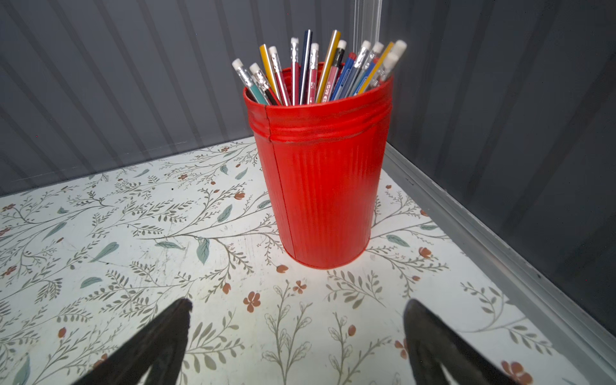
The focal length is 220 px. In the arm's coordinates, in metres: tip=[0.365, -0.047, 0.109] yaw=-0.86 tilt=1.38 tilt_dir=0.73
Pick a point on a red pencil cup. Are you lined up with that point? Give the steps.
Red pencil cup: pixel (320, 186)
Going straight down, the gripper lands at: (308, 381)
Gap right in the image ≈ 0.019 m
Gap up in the image ≈ 0.080 m
Image right, in the arm's axes = (cos(yaw), sin(yaw)) = (cos(-0.86), sin(-0.86)) = (0.652, -0.758)
Image up, in the arm's axes = (-sin(yaw), cos(yaw)) = (0.758, 0.652)
Move = gap right × image right + gap up × image up = 0.019 × (0.652, -0.758) + 0.080 × (0.758, 0.652) = (0.073, 0.038) m
Goal = tip + move = (0.365, -0.047) + (0.073, 0.038) = (0.438, -0.009) m
Distance to move = √(0.073² + 0.038²) = 0.082 m
Lined up (within 0.02 m)? 0.082 ≥ 0.02, so no
